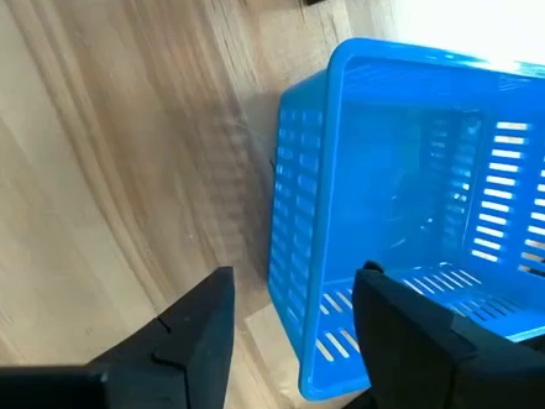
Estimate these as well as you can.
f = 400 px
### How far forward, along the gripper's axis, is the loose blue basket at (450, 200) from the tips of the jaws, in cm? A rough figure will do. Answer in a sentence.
Only counting the approach direction, the loose blue basket at (450, 200) is forward of the fingertip plane by 11 cm.

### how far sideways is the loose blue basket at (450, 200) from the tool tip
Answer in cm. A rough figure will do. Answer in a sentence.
Measured sideways from the fingers, the position of the loose blue basket at (450, 200) is 9 cm to the right.

